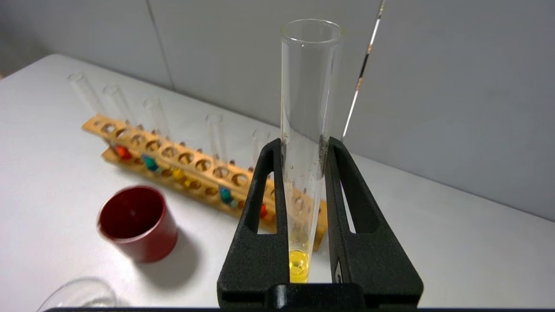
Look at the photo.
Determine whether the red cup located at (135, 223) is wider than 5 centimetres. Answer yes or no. Yes
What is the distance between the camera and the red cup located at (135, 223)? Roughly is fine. The estimated depth of the red cup located at (135, 223) from the camera is 0.41 metres.
